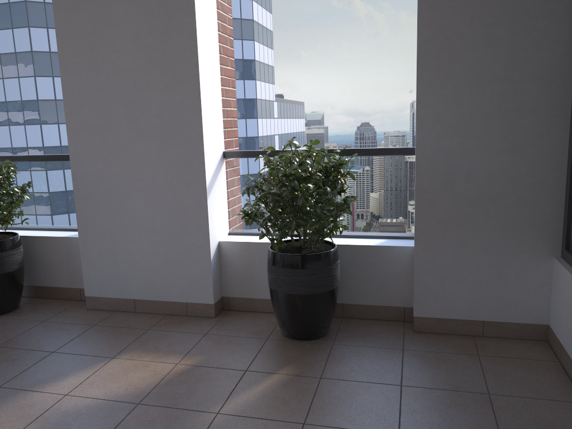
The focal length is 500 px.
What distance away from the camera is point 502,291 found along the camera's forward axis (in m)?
2.85

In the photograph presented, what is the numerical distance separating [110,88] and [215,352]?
182 centimetres

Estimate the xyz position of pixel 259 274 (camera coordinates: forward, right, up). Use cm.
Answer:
(337, -18, -41)

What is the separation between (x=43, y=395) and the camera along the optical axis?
2442mm

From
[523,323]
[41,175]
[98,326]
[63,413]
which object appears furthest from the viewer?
[41,175]

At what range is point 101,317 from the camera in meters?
3.43

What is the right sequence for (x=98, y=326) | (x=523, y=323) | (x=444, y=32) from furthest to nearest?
(x=98, y=326) → (x=523, y=323) → (x=444, y=32)

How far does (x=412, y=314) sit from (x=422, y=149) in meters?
1.06

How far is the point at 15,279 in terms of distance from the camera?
3554mm

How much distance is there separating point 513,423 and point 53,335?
2663 millimetres

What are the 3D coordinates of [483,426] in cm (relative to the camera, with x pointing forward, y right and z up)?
(208, 83, -89)

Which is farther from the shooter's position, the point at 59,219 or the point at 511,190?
the point at 59,219

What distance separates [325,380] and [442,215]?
1146 millimetres

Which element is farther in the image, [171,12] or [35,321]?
[35,321]

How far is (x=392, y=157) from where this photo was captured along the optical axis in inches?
126

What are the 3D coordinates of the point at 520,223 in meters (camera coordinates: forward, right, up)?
(2.76, 1.31, -0.05)

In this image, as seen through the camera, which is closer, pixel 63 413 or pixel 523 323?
pixel 63 413

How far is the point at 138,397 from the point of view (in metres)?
2.39

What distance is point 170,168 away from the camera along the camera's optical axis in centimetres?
323

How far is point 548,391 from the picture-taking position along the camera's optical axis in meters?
2.32

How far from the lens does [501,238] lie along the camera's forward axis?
2803 millimetres

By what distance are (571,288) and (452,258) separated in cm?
64

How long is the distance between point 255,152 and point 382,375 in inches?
66.0
